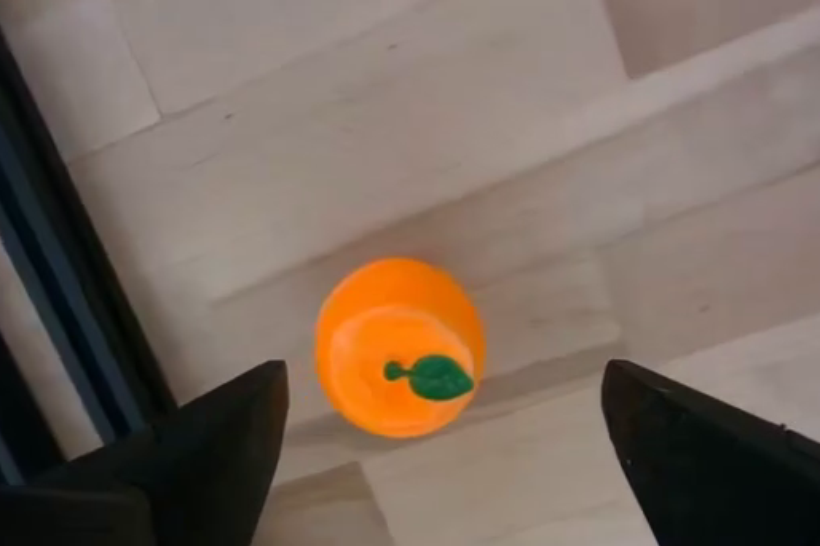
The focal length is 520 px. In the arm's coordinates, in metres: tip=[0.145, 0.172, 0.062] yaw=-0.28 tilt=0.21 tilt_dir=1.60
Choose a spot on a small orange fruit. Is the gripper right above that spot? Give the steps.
Small orange fruit: pixel (402, 350)
Spot straight below the gripper: (438, 357)
Error right in the picture ~ -0.009 m
Error up in the picture ~ 0.002 m
Picture right, in the arm's axes = (cos(yaw), sin(yaw)) = (cos(-0.28), sin(-0.28)) = (0.961, -0.276)
Picture up, in the arm's axes = (-sin(yaw), cos(yaw)) = (0.276, 0.961)
Move = error right * picture right + error up * picture up = -0.009 * (0.961, -0.276) + 0.002 * (0.276, 0.961) = (-0.008, 0.004) m
Goal = tip + move = (0.145, 0.172) + (-0.008, 0.004) = (0.137, 0.176) m
Distance to move = sqrt((-0.008)**2 + 0.004**2) = 0.009 m
Lined up (within 0.02 m)? 0.009 < 0.02, so yes
